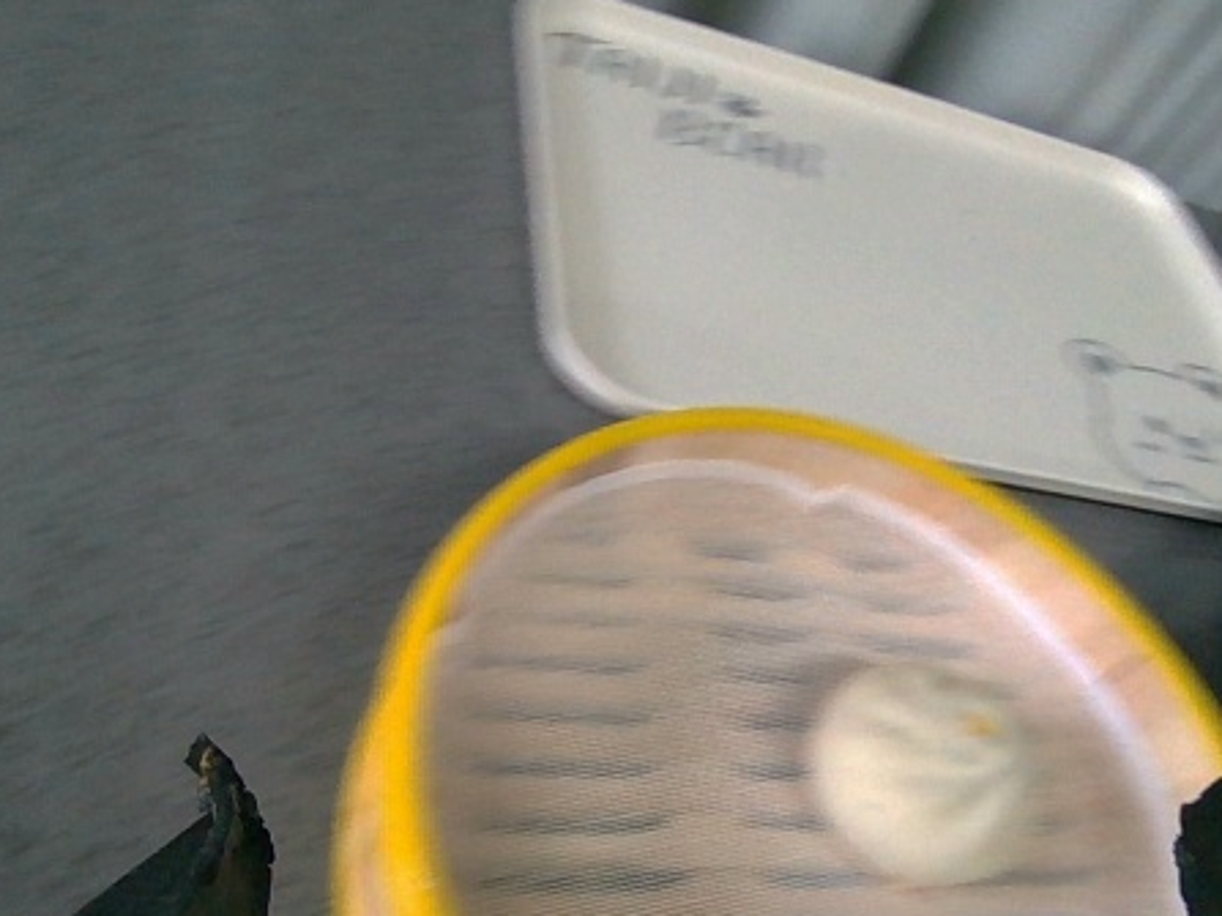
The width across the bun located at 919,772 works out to 2.1 inches.
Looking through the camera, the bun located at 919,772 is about 10.1 inches away.
